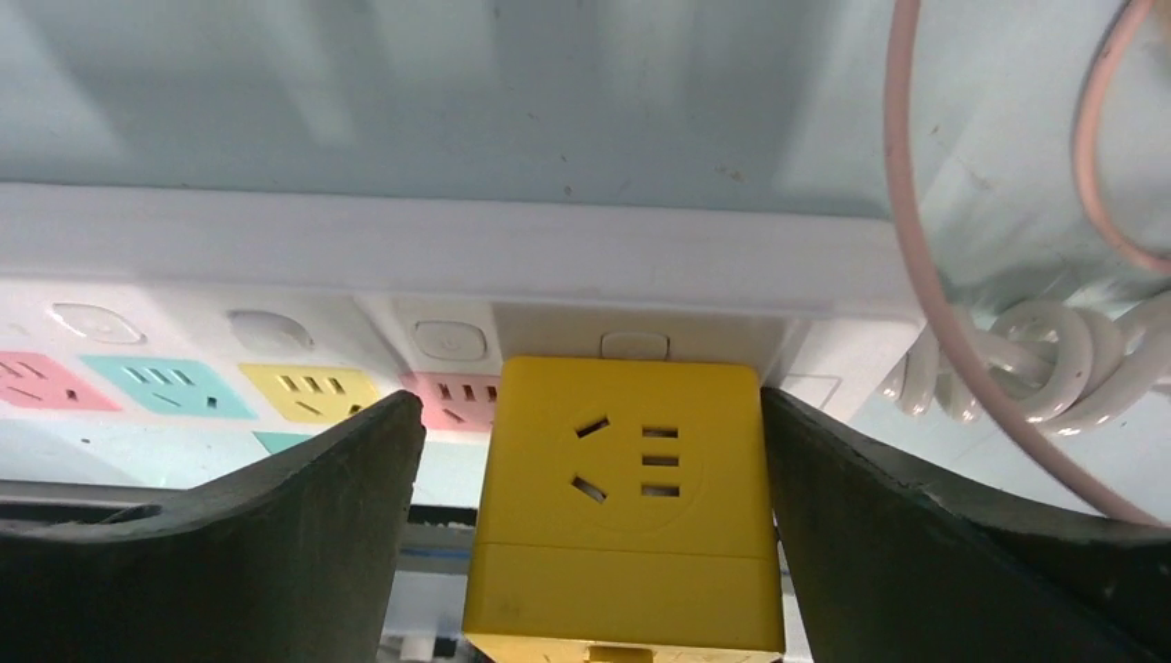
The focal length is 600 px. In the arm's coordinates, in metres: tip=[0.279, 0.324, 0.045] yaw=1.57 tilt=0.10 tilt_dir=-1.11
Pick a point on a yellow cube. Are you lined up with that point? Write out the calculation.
Yellow cube: at (623, 553)
Going straight down, the gripper lands at: (598, 302)
Offset right in the image ≈ 0.011 m
Offset up in the image ≈ 0.017 m (as if seen from straight overhead; perspective puts the point's pixel below the landing spot)
Image right, in the arm's axes = (cos(yaw), sin(yaw)) = (cos(1.57), sin(1.57)) = (0.001, 1.000)
Image up, in the arm's axes = (-sin(yaw), cos(yaw)) = (-1.000, 0.001)
Move = offset right × image right + offset up × image up = 0.011 × (0.001, 1.000) + 0.017 × (-1.000, 0.001) = (-0.017, 0.011) m
New position = tip + move = (0.279, 0.324) + (-0.017, 0.011) = (0.262, 0.335) m
Length of the move = √((-0.017)² + 0.011²) = 0.02025 m
Lined up (within 0.02 m)? 0.02025 ≥ 0.02, so no
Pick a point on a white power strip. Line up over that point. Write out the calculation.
White power strip: at (437, 286)
Going straight down, the gripper lands at: (598, 302)
Offset right in the image ≈ -0.031 m
Offset up in the image ≈ 0.039 m
Image right, in the arm's axes = (cos(yaw), sin(yaw)) = (cos(1.57), sin(1.57)) = (0.001, 1.000)
Image up, in the arm's axes = (-sin(yaw), cos(yaw)) = (-1.000, 0.001)
Move = offset right × image right + offset up × image up = -0.031 × (0.001, 1.000) + 0.039 × (-1.000, 0.001) = (-0.039, -0.031) m
New position = tip + move = (0.279, 0.324) + (-0.039, -0.031) = (0.240, 0.293) m
Length of the move = √((-0.039)² + (-0.031)²) = 0.050 m
Lined up already (within 0.02 m)? 0.050 ≥ 0.02, so no
